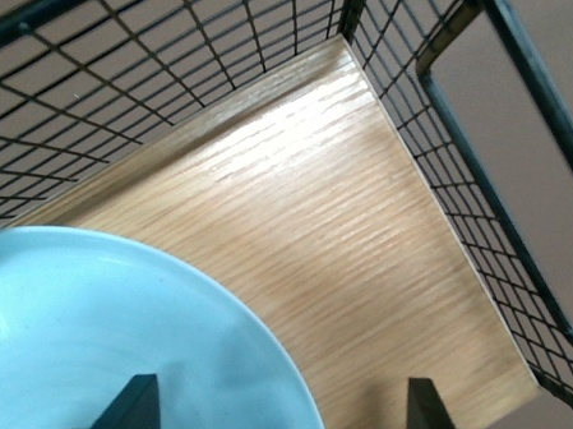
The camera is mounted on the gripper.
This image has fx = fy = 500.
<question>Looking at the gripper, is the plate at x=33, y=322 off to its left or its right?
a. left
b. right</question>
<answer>a. left</answer>
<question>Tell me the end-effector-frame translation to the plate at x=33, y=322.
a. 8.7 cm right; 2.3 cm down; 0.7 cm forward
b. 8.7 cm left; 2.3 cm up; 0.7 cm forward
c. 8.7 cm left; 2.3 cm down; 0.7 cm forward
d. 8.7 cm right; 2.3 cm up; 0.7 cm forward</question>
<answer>b. 8.7 cm left; 2.3 cm up; 0.7 cm forward</answer>
